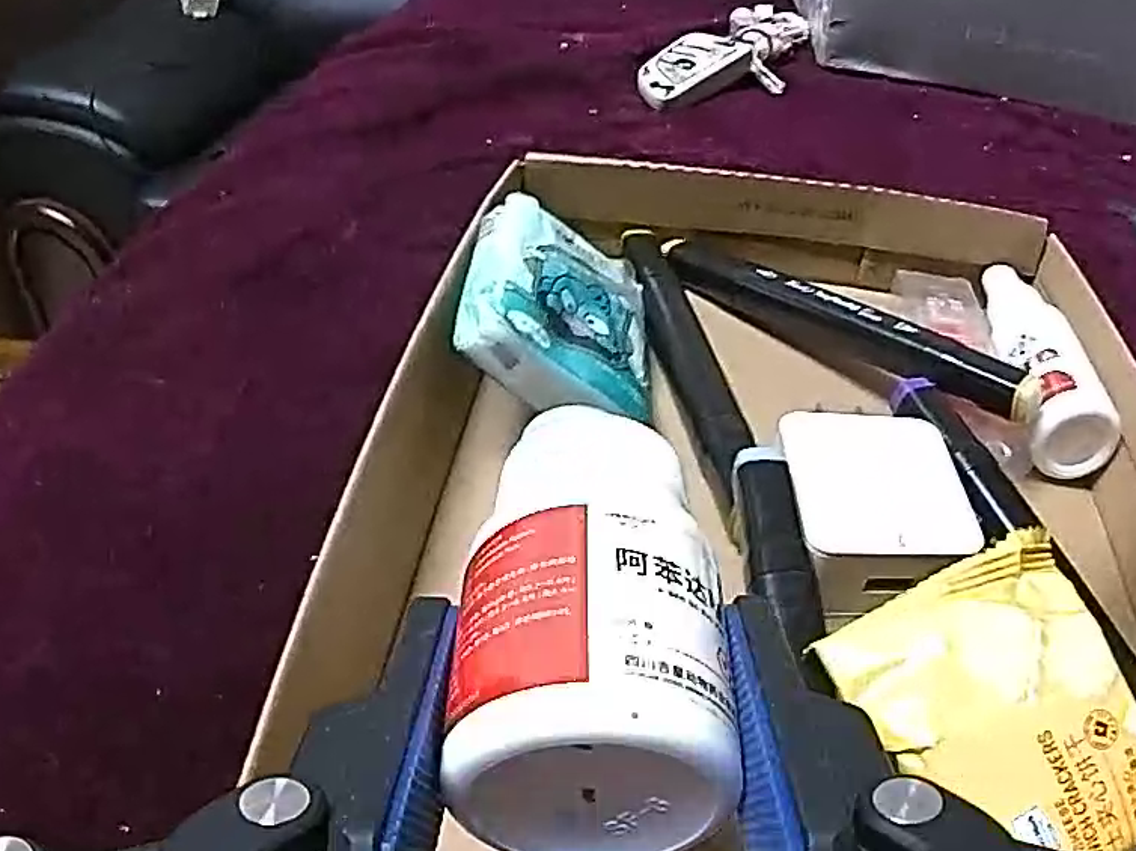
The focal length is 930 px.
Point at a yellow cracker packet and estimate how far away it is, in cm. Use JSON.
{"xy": [1008, 710], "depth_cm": 15.0}
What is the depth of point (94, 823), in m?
0.155
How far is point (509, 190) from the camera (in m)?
0.313
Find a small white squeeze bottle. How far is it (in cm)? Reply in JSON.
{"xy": [1053, 378], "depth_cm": 24.9}
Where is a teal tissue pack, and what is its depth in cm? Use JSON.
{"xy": [556, 318], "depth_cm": 24.5}
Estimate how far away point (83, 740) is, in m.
0.169
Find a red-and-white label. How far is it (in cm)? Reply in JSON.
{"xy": [594, 627], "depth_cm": 9.7}
